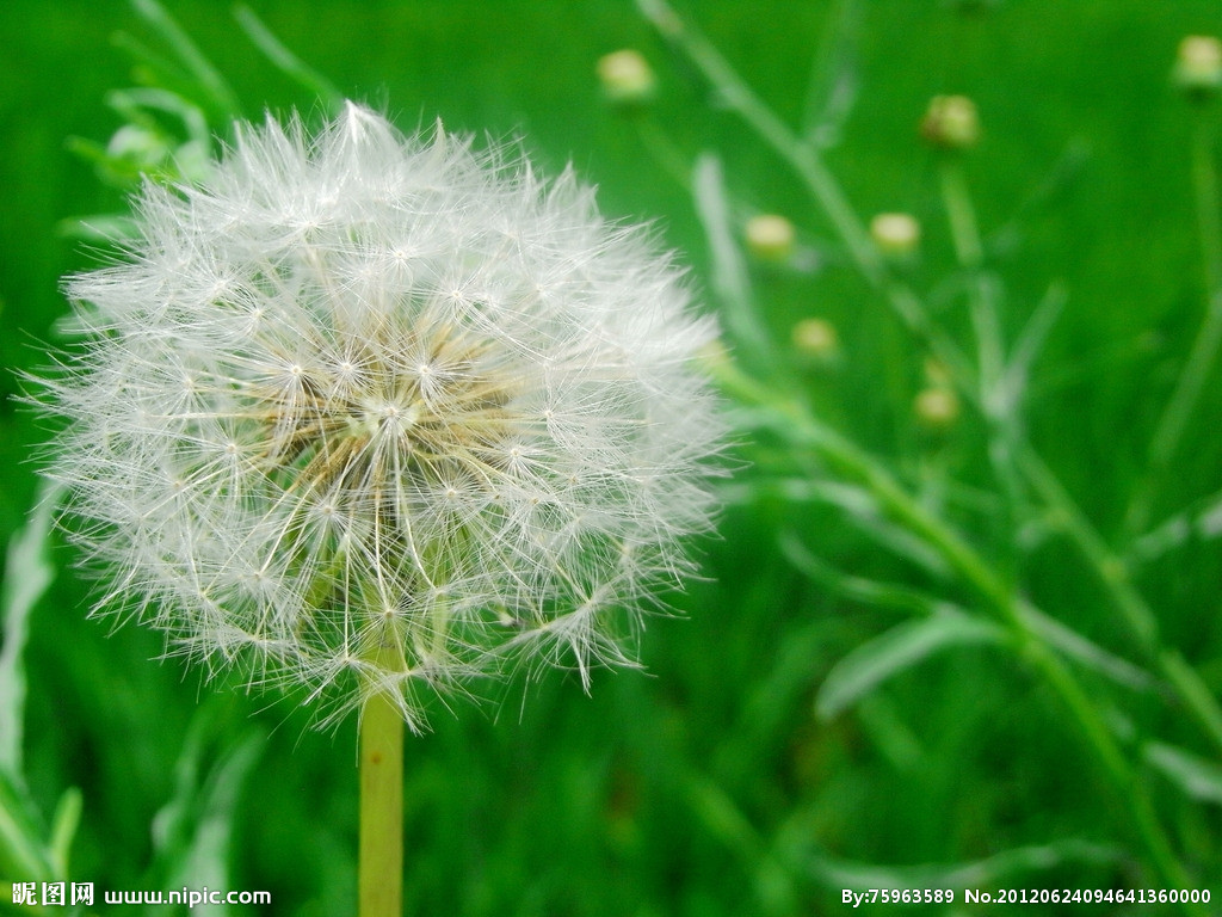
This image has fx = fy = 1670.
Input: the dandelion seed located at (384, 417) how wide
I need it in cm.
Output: 4.9 centimeters wide.
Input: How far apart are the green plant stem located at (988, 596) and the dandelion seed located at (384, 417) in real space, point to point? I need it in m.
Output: Approximately 0.064 meters.
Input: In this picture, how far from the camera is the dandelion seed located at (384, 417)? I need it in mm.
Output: 118 millimeters or so.
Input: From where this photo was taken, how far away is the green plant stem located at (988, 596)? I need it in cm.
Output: I'd say 15.3 centimeters.
